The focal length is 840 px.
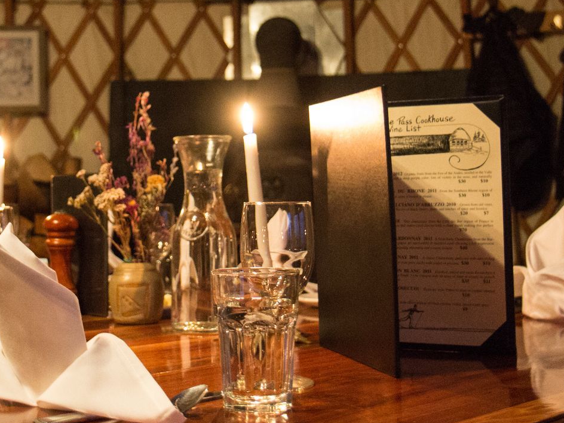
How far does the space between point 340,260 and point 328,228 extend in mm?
44

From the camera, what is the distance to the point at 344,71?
14.2 ft

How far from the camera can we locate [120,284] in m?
1.13

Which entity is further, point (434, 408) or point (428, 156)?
point (428, 156)

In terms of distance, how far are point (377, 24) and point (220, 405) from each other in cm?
392

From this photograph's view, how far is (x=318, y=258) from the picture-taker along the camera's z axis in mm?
911

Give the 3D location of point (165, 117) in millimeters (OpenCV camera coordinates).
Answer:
(-580, -465, 4133)

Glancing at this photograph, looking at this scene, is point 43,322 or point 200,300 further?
point 200,300

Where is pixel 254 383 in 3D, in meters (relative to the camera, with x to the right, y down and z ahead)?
(-0.02, 0.13, 0.62)

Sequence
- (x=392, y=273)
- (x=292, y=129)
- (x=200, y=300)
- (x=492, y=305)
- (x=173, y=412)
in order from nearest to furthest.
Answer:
(x=173, y=412) < (x=392, y=273) < (x=492, y=305) < (x=200, y=300) < (x=292, y=129)

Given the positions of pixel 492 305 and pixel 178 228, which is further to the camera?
pixel 178 228

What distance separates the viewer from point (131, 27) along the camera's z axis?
440 centimetres

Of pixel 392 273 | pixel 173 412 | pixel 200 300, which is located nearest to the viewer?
pixel 173 412

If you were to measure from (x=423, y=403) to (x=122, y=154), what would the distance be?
3.70 meters

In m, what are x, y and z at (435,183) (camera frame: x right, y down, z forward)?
(0.16, -0.03, 0.90)

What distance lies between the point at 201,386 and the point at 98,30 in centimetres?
400

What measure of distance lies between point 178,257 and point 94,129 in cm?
338

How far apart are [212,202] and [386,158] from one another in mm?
374

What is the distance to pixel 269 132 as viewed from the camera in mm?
3857

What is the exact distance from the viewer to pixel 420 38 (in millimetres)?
4301

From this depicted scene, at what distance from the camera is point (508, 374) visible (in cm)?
76

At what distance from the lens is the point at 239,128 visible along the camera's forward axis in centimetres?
411

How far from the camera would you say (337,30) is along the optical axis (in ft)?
14.3
